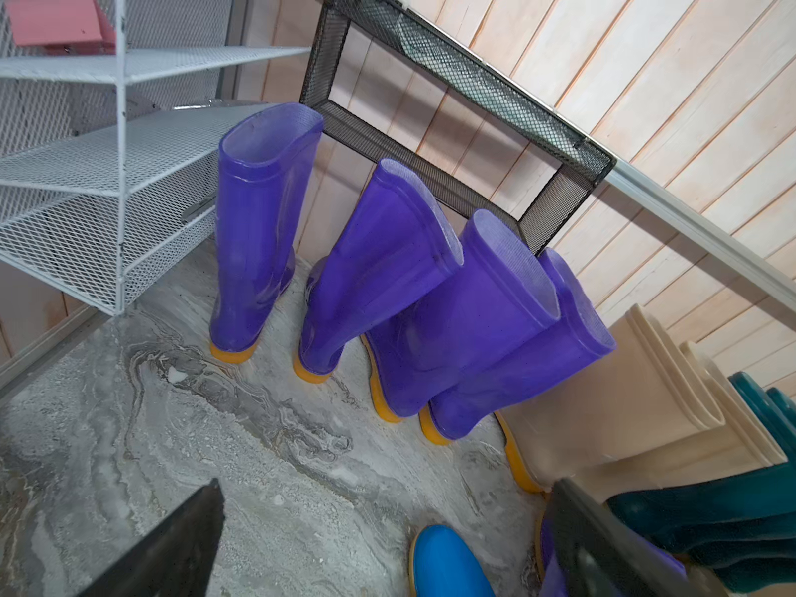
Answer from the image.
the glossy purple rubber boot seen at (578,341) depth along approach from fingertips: 208 mm
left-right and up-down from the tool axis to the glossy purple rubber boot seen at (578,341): Right by 185 mm, then down by 85 mm
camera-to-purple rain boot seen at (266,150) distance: 263 mm
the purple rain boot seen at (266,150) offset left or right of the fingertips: Left by 94 mm
